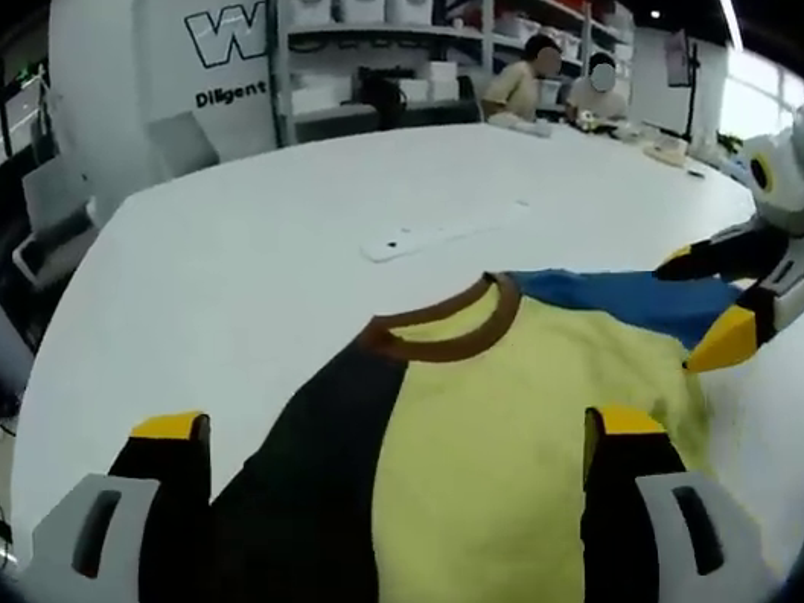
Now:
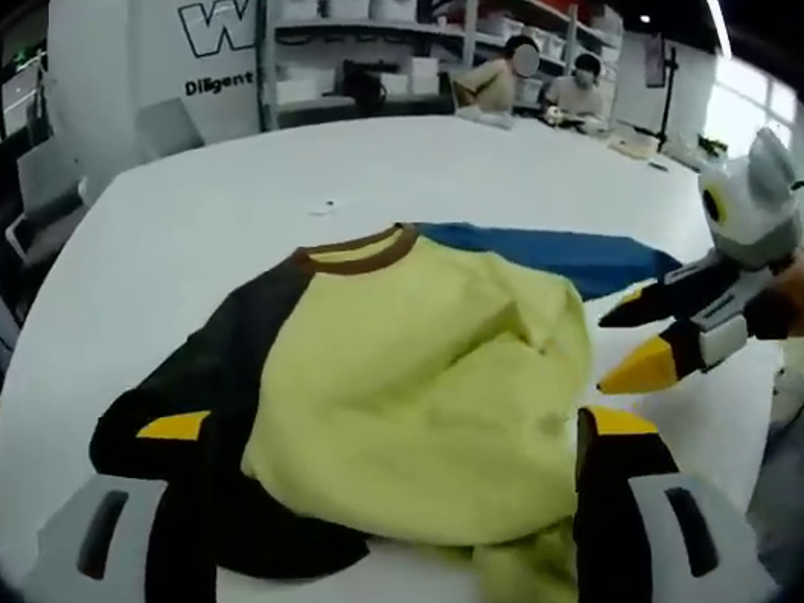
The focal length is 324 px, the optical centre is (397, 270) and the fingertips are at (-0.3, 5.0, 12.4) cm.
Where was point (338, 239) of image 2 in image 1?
[415, 292]
